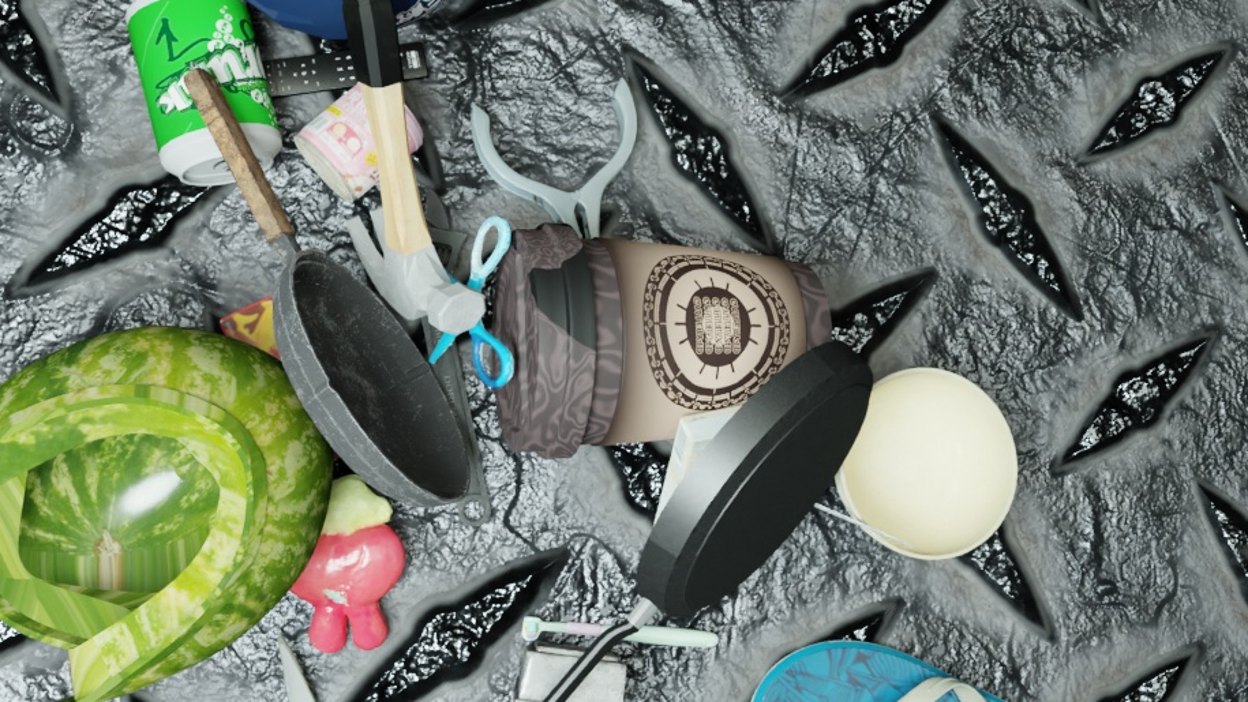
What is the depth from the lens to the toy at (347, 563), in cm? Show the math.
Opposite edges: (384, 497), (322, 652)
Actual size across the line of sight ~ 12.3 cm
Size in the image = sqrt((384 - 322)**2 + (652 - 497)**2) = 167 px
Focal length ~ 1250 px
Distance from the camera = focal length * actual size / size in the image = 1250 * 12.3 / 167 = 92.1 cm
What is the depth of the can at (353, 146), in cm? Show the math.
Opposite edges: (319, 176), (404, 106)
Actual size across the line of sight ~ 8.5 cm
Size in the image = sqrt((404 - 319)**2 + (176 - 106)**2) = 110 px
Distance from the camera = focal length * actual size / size in the image = 1250 * 8.5 / 110 = 96.6 cm
